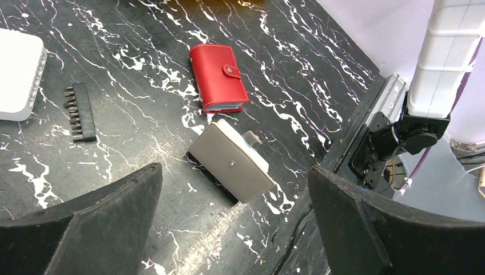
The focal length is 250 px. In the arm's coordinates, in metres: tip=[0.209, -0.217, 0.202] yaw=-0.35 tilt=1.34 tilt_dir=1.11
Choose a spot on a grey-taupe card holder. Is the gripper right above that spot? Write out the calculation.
Grey-taupe card holder: at (221, 149)
Where the gripper would land: (169, 212)
Error right in the picture ≈ 0.040 m
Error up in the picture ≈ 0.068 m
Picture right, in the arm's axes = (cos(yaw), sin(yaw)) = (cos(-0.35), sin(-0.35)) = (0.939, -0.343)
Picture up, in the arm's axes = (-sin(yaw), cos(yaw)) = (0.343, 0.939)
Move = error right × picture right + error up × picture up = 0.040 × (0.939, -0.343) + 0.068 × (0.343, 0.939) = (0.061, 0.050) m
New position = tip + move = (0.209, -0.217) + (0.061, 0.050) = (0.270, -0.167) m
Distance to move = √(0.061² + 0.050²) = 0.079 m
Lined up (within 0.02 m)? 0.079 ≥ 0.02, so no
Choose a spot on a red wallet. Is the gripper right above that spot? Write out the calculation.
Red wallet: at (223, 93)
Where the gripper would land: (169, 212)
Error right in the picture ≈ 0.050 m
Error up in the picture ≈ 0.169 m
Picture right, in the arm's axes = (cos(yaw), sin(yaw)) = (cos(-0.35), sin(-0.35)) = (0.939, -0.343)
Picture up, in the arm's axes = (-sin(yaw), cos(yaw)) = (0.343, 0.939)
Move = error right × picture right + error up × picture up = 0.050 × (0.939, -0.343) + 0.169 × (0.343, 0.939) = (0.105, 0.142) m
New position = tip + move = (0.209, -0.217) + (0.105, 0.142) = (0.314, -0.075) m
Distance to move = √(0.105² + 0.142²) = 0.177 m
Lined up (within 0.02 m)? 0.177 ≥ 0.02, so no
